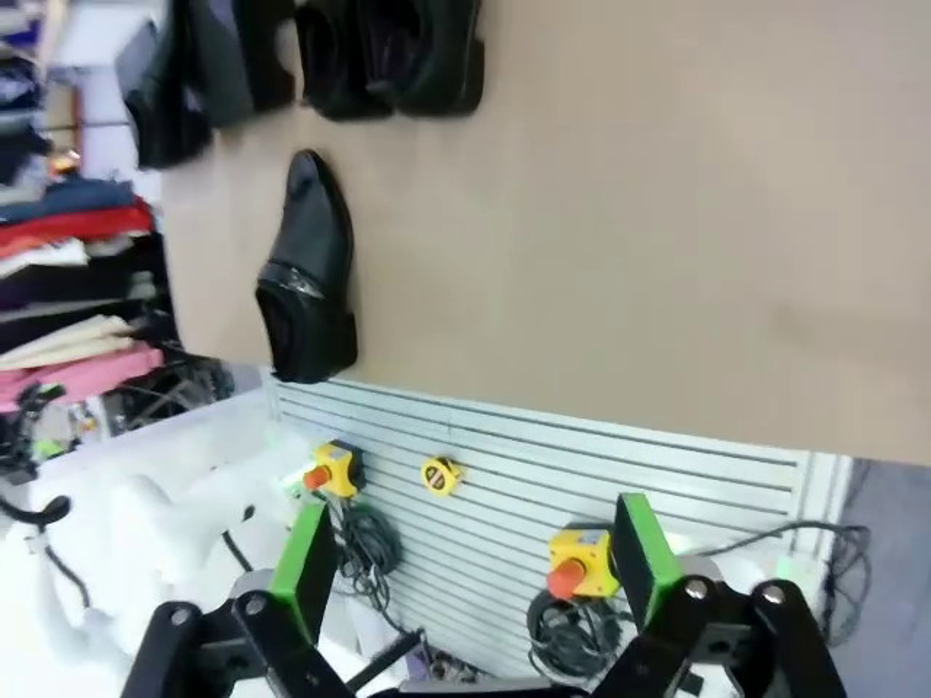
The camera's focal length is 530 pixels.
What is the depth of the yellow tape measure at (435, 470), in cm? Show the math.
Physical span: about 5.8 cm
Edges: (426, 460), (452, 487)
Span in pixels = sqrt((452 - 426)^2 + (487 - 460)^2) = 37 px
Depth = focal length * physical span / span in pixels = 530 * 5.8 / 37 = 83.1 cm
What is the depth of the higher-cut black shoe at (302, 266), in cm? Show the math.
Physical span: about 9.8 cm
Edges: (264, 268), (350, 265)
Span in pixels = sqrt((350 - 264)^2 + (268 - 265)^2) = 86 px
Depth = focal length * physical span / span in pixels = 530 * 9.8 / 86 = 60.4 cm
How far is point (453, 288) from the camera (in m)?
0.516
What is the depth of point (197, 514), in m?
0.800
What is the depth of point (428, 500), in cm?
84.6
